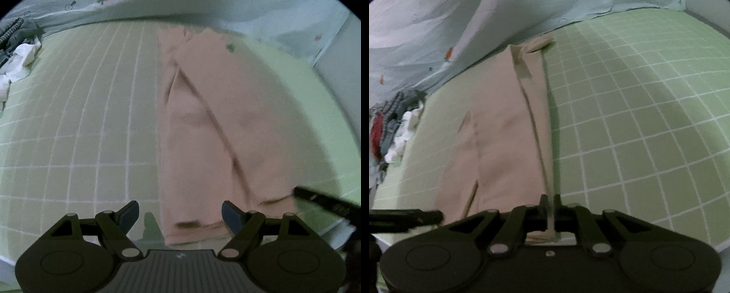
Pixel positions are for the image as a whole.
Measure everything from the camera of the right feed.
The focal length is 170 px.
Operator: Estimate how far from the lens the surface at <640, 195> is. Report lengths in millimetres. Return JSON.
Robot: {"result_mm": 142}
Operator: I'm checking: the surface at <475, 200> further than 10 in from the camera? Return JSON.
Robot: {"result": false}
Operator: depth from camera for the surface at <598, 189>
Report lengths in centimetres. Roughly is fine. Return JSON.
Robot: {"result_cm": 16}
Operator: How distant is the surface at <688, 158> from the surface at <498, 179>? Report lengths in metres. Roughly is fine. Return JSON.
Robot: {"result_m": 0.21}
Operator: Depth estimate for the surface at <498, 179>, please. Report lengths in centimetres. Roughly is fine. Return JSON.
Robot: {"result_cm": 19}
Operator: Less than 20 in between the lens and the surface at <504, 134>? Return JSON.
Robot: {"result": true}
